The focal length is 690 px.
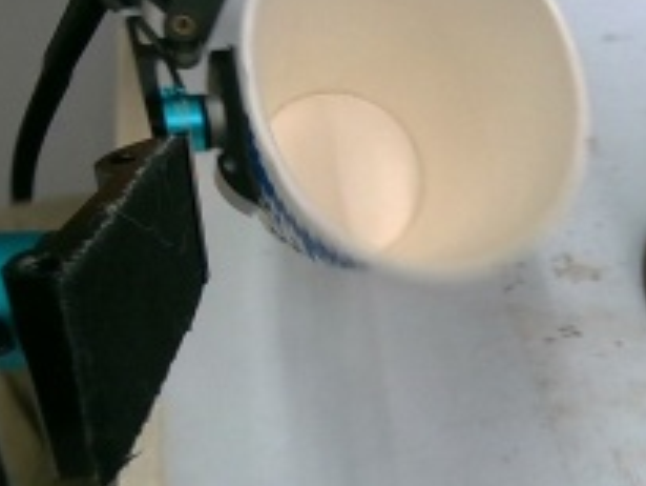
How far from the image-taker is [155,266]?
0.304 feet

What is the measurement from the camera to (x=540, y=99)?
0.155 metres

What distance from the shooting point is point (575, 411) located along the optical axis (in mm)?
258

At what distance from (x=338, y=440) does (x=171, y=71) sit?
0.475 ft

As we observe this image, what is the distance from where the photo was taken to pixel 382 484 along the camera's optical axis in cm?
24.5

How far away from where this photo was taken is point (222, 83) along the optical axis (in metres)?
0.169

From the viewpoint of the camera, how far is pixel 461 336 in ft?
0.901

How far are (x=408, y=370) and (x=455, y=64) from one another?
13.5cm

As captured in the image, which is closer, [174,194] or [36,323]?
[36,323]

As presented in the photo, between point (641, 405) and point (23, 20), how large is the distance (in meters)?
1.304

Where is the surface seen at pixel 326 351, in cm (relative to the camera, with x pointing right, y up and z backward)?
(0.2, -4.2, -27.0)

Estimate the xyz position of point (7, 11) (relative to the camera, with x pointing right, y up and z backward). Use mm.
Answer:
(-571, 424, -1291)

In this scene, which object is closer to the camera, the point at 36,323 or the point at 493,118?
the point at 36,323

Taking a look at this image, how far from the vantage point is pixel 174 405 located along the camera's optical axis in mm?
260

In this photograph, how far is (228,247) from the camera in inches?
11.61

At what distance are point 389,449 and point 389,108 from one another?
0.127 meters

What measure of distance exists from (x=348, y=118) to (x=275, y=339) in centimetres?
11.1

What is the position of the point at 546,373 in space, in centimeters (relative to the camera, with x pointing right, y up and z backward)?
(8.9, -5.2, -26.6)

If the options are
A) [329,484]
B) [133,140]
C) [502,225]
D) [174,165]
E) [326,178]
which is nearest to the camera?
[174,165]

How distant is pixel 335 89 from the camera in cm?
19.2

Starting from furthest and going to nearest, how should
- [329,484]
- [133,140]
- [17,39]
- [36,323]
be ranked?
[17,39] > [133,140] > [329,484] > [36,323]

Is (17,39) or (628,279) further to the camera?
(17,39)
